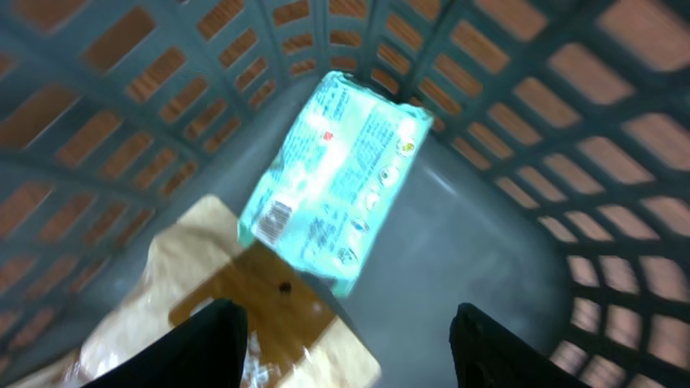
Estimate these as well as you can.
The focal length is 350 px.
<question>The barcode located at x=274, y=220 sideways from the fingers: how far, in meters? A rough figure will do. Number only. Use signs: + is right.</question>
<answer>-0.04</answer>
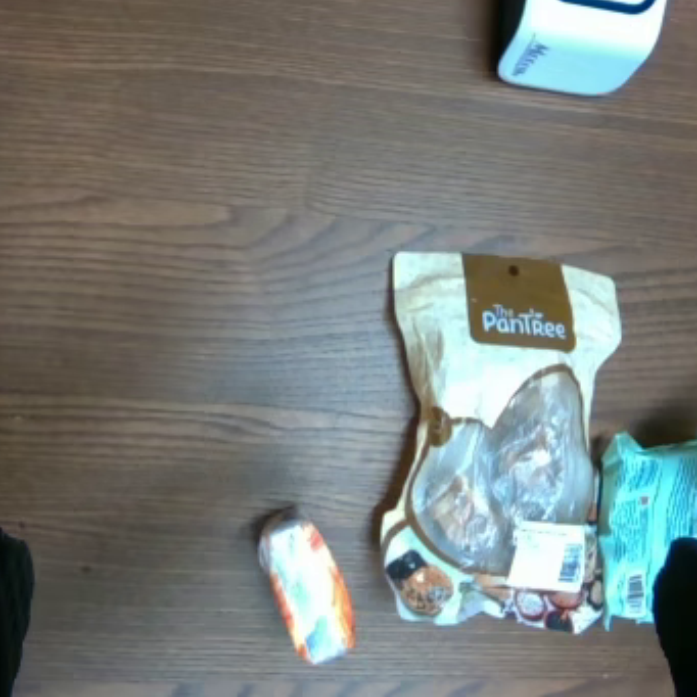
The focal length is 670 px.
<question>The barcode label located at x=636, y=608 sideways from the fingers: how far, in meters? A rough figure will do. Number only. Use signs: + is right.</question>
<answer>+0.19</answer>
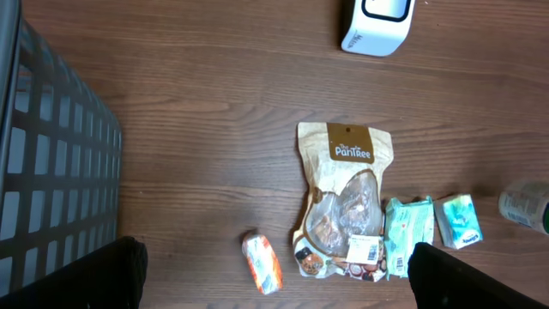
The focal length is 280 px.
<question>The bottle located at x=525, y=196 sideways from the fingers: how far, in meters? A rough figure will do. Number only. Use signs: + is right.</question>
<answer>+0.34</answer>
